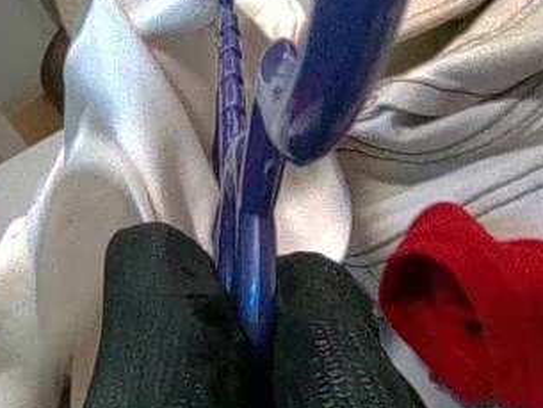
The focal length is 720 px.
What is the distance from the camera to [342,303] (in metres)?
0.078

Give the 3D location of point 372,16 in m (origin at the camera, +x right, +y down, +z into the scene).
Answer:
(0.007, -0.014, 0.055)

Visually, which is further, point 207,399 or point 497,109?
point 497,109

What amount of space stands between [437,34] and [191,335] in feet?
0.973

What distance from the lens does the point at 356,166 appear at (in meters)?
0.279

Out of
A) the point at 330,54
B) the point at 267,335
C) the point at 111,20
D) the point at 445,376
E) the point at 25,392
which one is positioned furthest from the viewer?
the point at 25,392

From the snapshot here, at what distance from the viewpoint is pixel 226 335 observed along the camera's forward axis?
0.070 meters

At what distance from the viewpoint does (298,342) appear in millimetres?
72

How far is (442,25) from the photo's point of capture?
33.8 cm

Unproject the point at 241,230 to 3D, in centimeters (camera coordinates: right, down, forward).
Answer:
(-0.4, 0.3, 9.0)

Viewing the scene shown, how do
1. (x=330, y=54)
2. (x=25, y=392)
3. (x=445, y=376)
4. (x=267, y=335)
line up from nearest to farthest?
1. (x=330, y=54)
2. (x=267, y=335)
3. (x=445, y=376)
4. (x=25, y=392)

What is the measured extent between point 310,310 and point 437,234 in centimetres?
15.4

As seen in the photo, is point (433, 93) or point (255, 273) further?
point (433, 93)

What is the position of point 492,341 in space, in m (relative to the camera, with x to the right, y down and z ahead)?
(0.060, 0.038, 0.208)

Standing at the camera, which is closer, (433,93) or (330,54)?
(330,54)

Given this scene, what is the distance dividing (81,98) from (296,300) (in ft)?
0.404

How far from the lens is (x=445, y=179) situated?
26.3cm

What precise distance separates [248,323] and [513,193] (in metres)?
0.190

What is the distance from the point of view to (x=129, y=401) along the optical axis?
0.061 meters

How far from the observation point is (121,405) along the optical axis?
6.0cm

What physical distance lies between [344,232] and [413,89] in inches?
2.07

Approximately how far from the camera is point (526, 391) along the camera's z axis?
0.707 feet

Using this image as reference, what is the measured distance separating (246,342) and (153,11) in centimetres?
12.7
